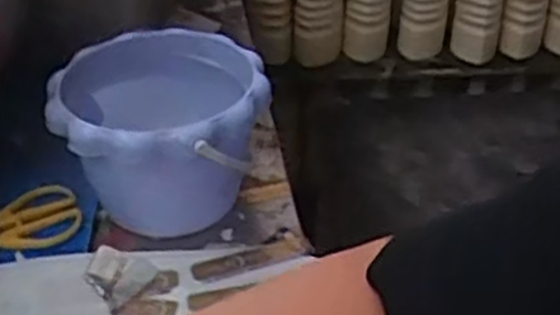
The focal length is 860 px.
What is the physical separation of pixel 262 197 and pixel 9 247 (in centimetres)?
19.7

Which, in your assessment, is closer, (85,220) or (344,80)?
(85,220)

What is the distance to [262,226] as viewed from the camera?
0.672m

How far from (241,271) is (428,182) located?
64.2 cm

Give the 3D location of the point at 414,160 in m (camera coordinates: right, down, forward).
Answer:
(0.200, 0.005, 1.262)

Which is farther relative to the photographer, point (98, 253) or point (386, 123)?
point (386, 123)

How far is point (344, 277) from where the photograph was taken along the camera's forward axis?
367mm

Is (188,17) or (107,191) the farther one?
(188,17)

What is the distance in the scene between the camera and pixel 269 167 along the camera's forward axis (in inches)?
29.13

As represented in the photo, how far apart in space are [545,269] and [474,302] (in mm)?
33

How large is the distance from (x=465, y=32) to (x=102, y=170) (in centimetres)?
101.0

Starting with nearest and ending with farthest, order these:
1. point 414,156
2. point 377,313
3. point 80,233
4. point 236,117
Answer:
point 377,313, point 236,117, point 80,233, point 414,156

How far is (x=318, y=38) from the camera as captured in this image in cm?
148.7

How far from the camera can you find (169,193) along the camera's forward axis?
2.084 ft

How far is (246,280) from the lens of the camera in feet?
2.051

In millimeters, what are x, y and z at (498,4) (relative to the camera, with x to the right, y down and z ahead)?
(374, -262, 1445)

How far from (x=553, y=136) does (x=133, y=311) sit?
865mm

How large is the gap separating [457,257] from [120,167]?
30.6cm

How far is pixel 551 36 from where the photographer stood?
150.5 cm

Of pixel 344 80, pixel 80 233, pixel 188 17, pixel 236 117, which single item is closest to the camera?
pixel 236 117

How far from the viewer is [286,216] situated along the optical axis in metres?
0.682

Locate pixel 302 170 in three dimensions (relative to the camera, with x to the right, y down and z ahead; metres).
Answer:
(0.035, 0.020, 1.304)

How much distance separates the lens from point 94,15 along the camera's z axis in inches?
31.20
